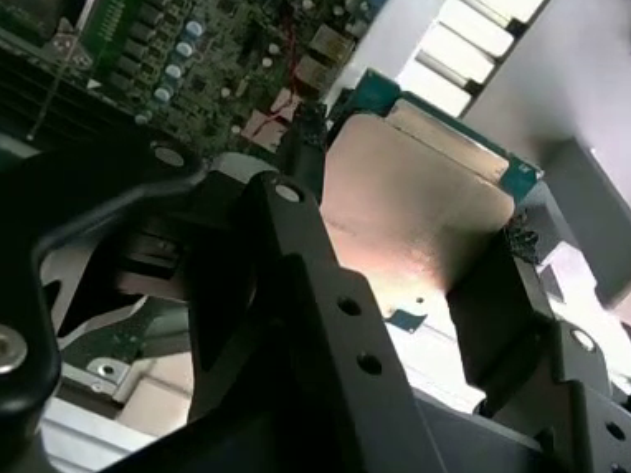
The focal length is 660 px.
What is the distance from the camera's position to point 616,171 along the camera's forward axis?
1.270ft

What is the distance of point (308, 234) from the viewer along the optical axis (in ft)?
0.328

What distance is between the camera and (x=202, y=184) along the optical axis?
0.110m

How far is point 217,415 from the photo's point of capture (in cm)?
7.4

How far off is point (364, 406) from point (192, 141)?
32.6cm

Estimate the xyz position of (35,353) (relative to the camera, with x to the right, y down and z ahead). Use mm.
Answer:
(-28, 12, 66)

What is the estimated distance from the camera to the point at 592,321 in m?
0.451

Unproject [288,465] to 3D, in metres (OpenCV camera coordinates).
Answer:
(-0.003, 0.025, 0.070)

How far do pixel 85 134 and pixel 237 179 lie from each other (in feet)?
0.947

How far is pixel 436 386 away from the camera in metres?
0.493

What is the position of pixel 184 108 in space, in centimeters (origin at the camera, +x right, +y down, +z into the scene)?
(-7.2, -7.1, 36.9)

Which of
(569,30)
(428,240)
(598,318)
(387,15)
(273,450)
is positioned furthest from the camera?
(598,318)

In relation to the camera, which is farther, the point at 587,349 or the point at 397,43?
the point at 397,43

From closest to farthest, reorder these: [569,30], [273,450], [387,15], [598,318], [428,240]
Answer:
1. [273,450]
2. [428,240]
3. [387,15]
4. [569,30]
5. [598,318]

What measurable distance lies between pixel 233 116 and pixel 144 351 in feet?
0.494

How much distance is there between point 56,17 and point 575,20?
0.273 metres

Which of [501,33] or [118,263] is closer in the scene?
[118,263]

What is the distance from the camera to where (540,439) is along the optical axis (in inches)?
3.71

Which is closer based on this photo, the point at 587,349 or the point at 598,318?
the point at 587,349

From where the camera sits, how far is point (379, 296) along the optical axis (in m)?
0.153

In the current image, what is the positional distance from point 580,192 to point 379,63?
19.4 cm

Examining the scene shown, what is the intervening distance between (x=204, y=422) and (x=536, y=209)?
366 millimetres

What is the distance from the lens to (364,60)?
200mm
